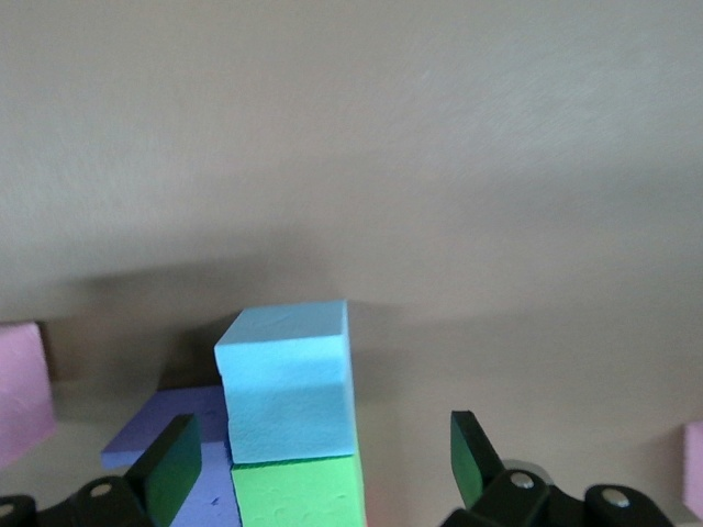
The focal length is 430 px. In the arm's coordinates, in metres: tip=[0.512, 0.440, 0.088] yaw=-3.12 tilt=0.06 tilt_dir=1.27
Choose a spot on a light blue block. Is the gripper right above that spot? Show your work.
Light blue block: pixel (283, 365)
Going straight down, the gripper lands at: (330, 387)
Error right in the picture ≈ -0.021 m
Error up in the picture ≈ 0.011 m
Picture right, in the arm's axes = (cos(yaw), sin(yaw)) = (cos(-3.12), sin(-3.12)) = (-1.000, -0.022)
Picture up, in the arm's axes = (-sin(yaw), cos(yaw)) = (0.022, -1.000)
Move = error right × picture right + error up × picture up = -0.021 × (-1.000, -0.022) + 0.011 × (0.022, -1.000) = (0.021, -0.011) m
New position = tip + move = (0.512, 0.440) + (0.021, -0.011) = (0.533, 0.429) m
Distance to move = √(0.021² + (-0.011)²) = 0.024 m
Lined up (within 0.02 m)? 0.024 ≥ 0.02, so no
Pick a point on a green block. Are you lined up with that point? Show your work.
Green block: pixel (309, 493)
Going straight down, the gripper lands at: (330, 387)
Error right in the picture ≈ -0.012 m
Error up in the picture ≈ -0.055 m
Picture right, in the arm's axes = (cos(yaw), sin(yaw)) = (cos(-3.12), sin(-3.12)) = (-1.000, -0.022)
Picture up, in the arm's axes = (-sin(yaw), cos(yaw)) = (0.022, -1.000)
Move = error right × picture right + error up × picture up = -0.012 × (-1.000, -0.022) + (-0.055) × (0.022, -1.000) = (0.011, 0.055) m
New position = tip + move = (0.512, 0.440) + (0.011, 0.055) = (0.523, 0.495) m
Distance to move = √(0.011² + 0.055²) = 0.056 m
Lined up (within 0.02 m)? 0.056 ≥ 0.02, so no
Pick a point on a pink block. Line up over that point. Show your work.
Pink block: pixel (28, 423)
Going straight down, the gripper lands at: (330, 387)
Error right in the picture ≈ -0.174 m
Error up in the picture ≈ -0.039 m
Picture right, in the arm's axes = (cos(yaw), sin(yaw)) = (cos(-3.12), sin(-3.12)) = (-1.000, -0.022)
Picture up, in the arm's axes = (-sin(yaw), cos(yaw)) = (0.022, -1.000)
Move = error right × picture right + error up × picture up = -0.174 × (-1.000, -0.022) + (-0.039) × (0.022, -1.000) = (0.173, 0.043) m
New position = tip + move = (0.512, 0.440) + (0.173, 0.043) = (0.685, 0.483) m
Distance to move = √(0.173² + 0.043²) = 0.178 m
Lined up to begin with (within 0.02 m)? 0.178 ≥ 0.02, so no
